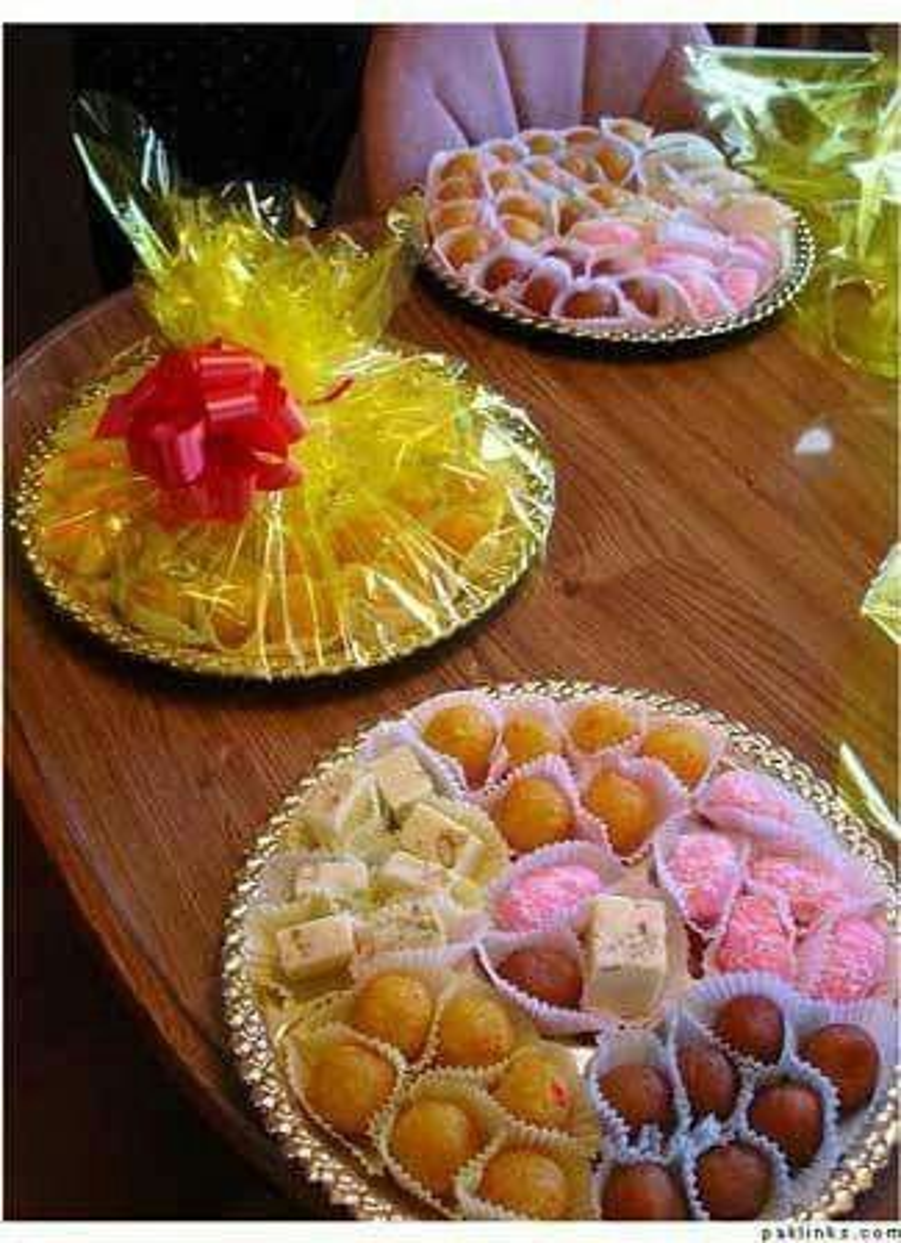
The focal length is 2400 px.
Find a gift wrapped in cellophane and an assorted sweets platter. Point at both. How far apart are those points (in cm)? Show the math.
Gift wrapped in cellophane: pixel (273, 445), depth ≈ 148.4 cm
Assorted sweets platter: pixel (569, 966), depth ≈ 126.5 cm
Difference in the image plane ≈ 33.8 cm
Depth difference = 148.4 - 126.5 = 21.9 cm
Total distance = √(difference in the image plane² + depth difference²) = √(33.8² + 21.9²) = 40.3 cm
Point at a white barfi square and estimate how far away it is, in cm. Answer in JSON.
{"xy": [625, 955], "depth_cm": 124.9}
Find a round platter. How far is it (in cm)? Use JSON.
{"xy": [383, 1191], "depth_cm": 119.1}
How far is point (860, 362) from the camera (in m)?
1.75
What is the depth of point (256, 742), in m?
1.43
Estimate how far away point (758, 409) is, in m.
1.71
